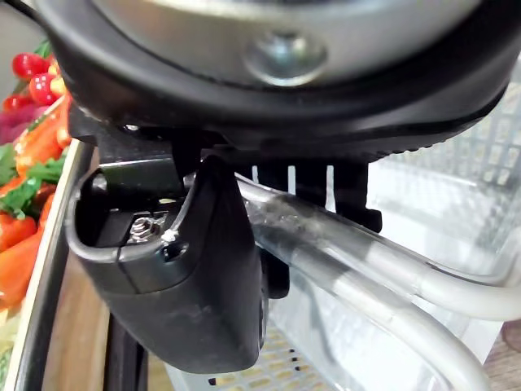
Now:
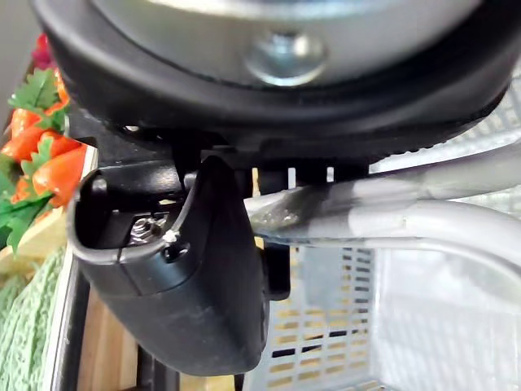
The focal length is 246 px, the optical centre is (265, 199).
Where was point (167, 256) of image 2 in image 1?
on the gripper
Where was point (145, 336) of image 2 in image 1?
on the gripper
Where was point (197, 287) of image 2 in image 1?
on the gripper
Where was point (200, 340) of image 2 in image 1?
on the gripper
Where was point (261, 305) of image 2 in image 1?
on the gripper
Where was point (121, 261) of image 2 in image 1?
on the gripper
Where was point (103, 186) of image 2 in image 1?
on the gripper
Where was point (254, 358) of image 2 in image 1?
on the gripper
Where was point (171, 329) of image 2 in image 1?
on the gripper
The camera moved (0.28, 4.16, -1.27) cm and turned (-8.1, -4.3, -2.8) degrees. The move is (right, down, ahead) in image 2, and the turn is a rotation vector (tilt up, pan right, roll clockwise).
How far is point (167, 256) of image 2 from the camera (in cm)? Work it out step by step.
Same point in image 1: it moves with the camera, so can't triangulate
Estimated depth ≈ 5.0 cm
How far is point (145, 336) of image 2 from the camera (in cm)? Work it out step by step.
Same point in image 1: it moves with the camera, so can't triangulate
Estimated depth ≈ 6.3 cm
